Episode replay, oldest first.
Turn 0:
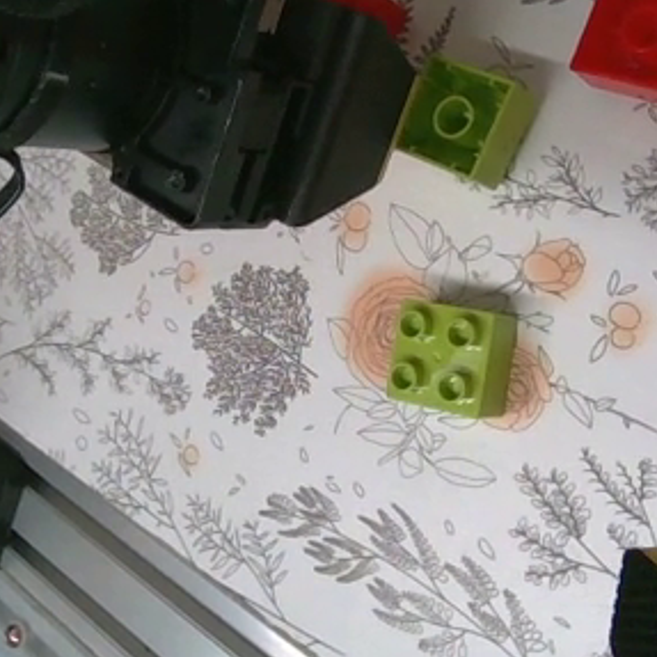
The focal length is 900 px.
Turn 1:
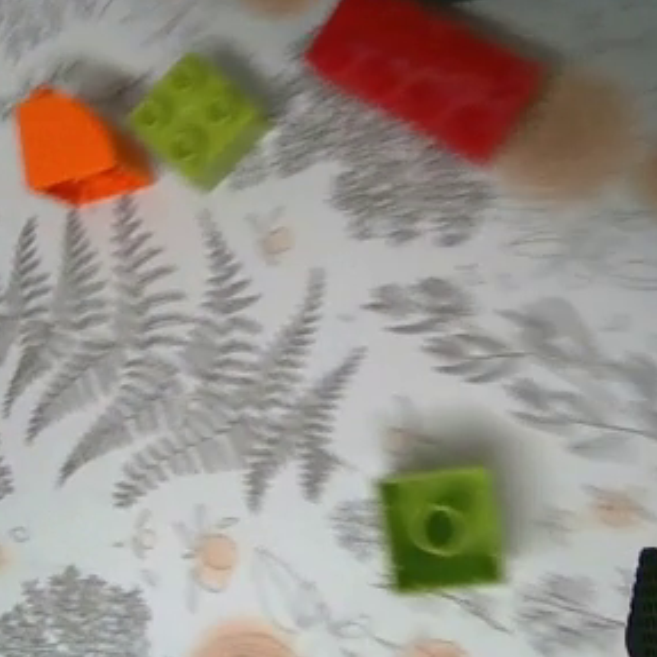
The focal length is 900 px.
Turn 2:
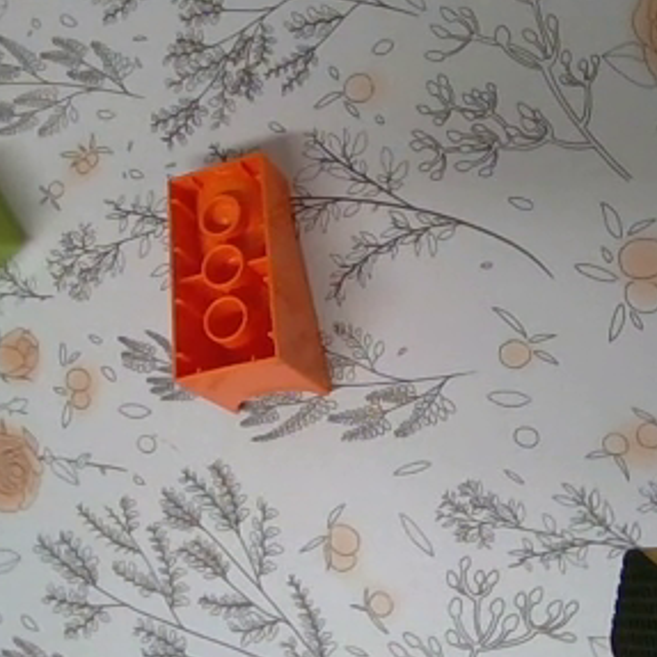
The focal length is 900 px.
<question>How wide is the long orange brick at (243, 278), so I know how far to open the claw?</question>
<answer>4.0cm</answer>
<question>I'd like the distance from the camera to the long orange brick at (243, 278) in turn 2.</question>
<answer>24.6cm</answer>
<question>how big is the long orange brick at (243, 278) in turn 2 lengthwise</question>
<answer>6.8cm</answer>
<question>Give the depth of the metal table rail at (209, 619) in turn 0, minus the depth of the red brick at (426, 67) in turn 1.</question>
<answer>7.0cm</answer>
